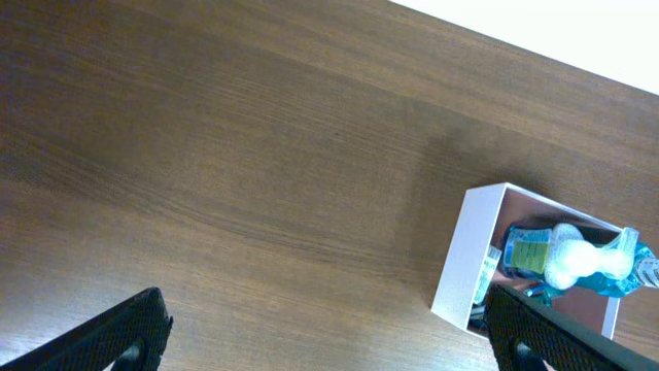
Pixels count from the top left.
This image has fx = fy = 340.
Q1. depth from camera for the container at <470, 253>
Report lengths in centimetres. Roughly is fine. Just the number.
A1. 44

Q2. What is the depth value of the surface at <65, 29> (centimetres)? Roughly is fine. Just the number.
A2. 47

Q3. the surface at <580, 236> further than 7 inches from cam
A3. Yes

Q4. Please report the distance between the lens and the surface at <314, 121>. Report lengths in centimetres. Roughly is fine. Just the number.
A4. 50

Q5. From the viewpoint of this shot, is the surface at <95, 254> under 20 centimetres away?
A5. No

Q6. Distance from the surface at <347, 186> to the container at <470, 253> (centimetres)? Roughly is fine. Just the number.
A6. 19

